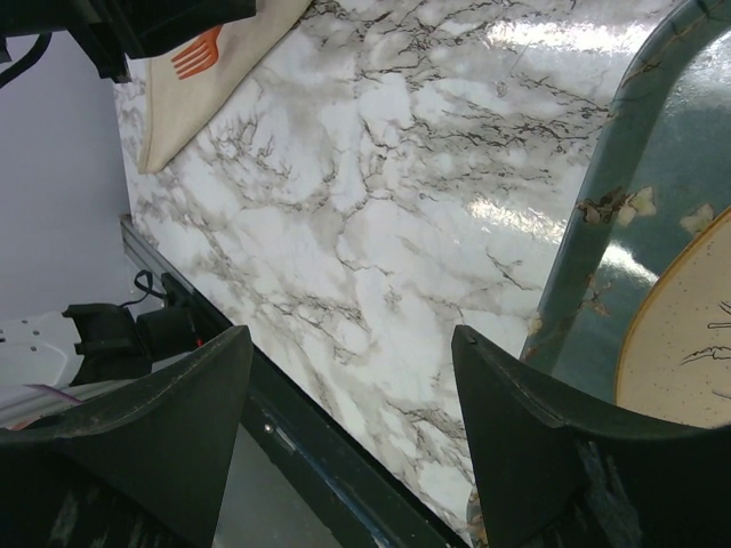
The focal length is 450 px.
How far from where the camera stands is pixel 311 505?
1.492ft

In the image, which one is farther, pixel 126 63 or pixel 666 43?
pixel 126 63

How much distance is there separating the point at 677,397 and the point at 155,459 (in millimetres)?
164

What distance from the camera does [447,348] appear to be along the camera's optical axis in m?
0.266

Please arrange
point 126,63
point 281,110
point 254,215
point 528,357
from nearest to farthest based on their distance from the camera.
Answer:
point 528,357
point 126,63
point 281,110
point 254,215

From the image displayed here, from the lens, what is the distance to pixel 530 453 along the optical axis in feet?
0.258

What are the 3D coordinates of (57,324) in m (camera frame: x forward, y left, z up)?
(0.455, 0.319, -0.050)

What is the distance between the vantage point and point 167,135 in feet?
1.642

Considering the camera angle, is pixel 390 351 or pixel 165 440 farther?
pixel 390 351

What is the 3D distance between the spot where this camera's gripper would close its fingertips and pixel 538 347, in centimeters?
9.8

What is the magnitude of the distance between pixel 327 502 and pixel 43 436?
0.413 metres

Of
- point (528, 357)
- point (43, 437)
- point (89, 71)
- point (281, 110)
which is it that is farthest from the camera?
point (89, 71)

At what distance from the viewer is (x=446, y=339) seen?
264 mm

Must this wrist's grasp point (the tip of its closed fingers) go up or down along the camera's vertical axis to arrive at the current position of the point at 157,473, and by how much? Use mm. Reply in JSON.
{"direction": "down", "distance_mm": 17}

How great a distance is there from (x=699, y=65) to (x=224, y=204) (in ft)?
1.274

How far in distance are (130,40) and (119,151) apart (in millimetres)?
501

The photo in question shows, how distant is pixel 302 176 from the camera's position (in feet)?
1.087

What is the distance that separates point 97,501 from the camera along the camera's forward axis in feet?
0.212

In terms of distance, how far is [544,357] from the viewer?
206 millimetres

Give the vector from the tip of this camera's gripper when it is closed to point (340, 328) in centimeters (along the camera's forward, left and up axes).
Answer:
(19.3, 1.5, -2.0)

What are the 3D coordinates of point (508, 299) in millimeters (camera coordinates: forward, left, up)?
(225, -71, -12)

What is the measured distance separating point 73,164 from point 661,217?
752 mm

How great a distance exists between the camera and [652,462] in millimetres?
46

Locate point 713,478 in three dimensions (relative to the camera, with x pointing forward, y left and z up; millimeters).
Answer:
(42, -32, -19)

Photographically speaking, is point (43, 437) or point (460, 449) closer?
point (43, 437)

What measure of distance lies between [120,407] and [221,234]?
1.316ft

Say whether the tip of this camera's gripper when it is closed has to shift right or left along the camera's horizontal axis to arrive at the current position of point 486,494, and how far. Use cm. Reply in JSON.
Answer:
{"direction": "right", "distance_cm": 3.5}
